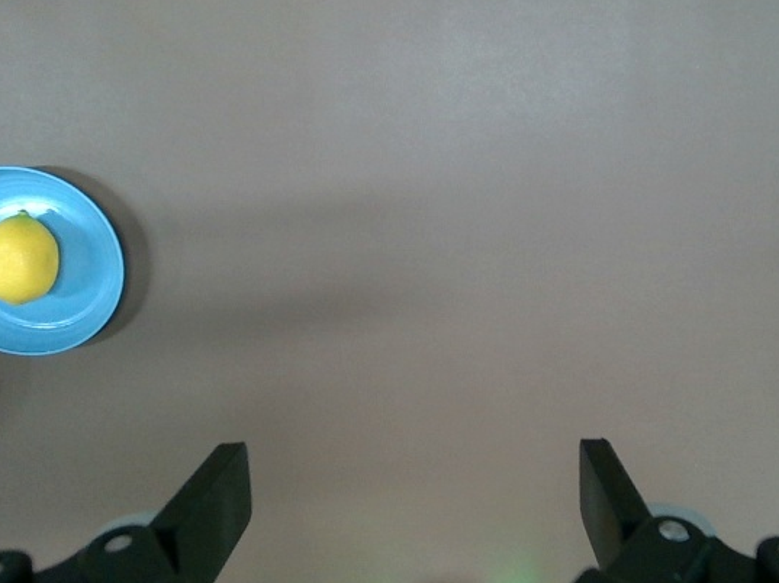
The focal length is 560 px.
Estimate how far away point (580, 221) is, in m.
0.62
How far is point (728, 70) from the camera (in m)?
0.59
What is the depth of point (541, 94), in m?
0.59
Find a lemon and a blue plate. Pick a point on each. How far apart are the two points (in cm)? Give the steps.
Lemon: pixel (22, 253), depth ≈ 53.1 cm
Blue plate: pixel (54, 322), depth ≈ 58.9 cm
Difference across the image ≈ 7.6 cm
Depth difference = 58.9 - 53.1 = 5.8 cm
Straight-line distance = √(difference across the image² + depth difference²) = √(7.6² + 5.8²) = 9.6 cm
